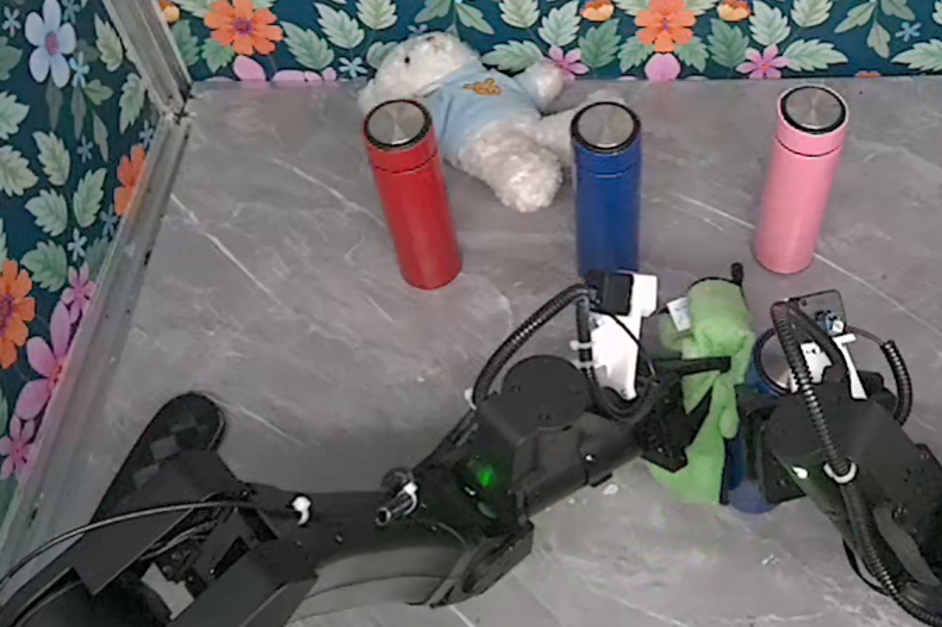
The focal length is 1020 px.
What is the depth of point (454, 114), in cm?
108.4
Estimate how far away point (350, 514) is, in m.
0.555
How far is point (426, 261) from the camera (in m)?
1.038
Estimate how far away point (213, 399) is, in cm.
96.5
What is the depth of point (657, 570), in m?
0.874
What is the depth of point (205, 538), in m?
0.505
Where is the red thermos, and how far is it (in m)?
(406, 151), 0.890 m
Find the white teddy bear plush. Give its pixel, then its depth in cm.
(497, 126), 107.8 cm
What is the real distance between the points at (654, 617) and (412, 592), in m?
0.311
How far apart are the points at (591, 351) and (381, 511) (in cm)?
21.8
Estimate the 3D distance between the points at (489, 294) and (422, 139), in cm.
22.1
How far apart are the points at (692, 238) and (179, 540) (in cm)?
67.1
